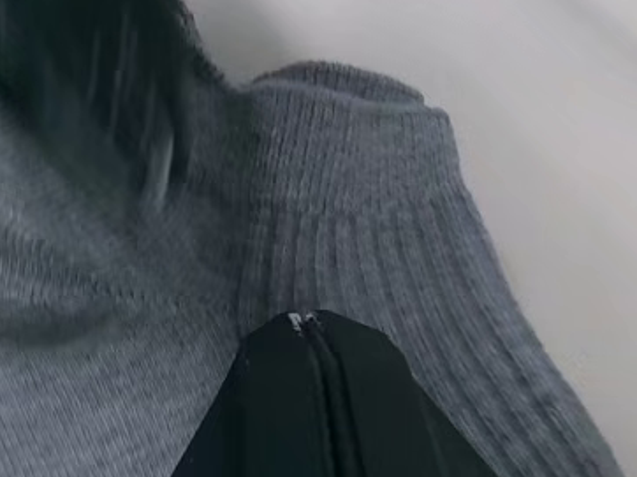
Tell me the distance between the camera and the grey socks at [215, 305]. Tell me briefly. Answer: About 0.108 metres.
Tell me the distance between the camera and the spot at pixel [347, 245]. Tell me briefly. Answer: About 0.115 metres.
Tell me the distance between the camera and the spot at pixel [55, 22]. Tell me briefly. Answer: About 0.067 metres.
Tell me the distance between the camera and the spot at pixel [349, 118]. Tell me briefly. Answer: About 0.129 metres.
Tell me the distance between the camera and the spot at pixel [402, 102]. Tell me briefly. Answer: About 0.139 metres.
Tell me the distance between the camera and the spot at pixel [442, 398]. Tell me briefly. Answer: About 0.101 metres.
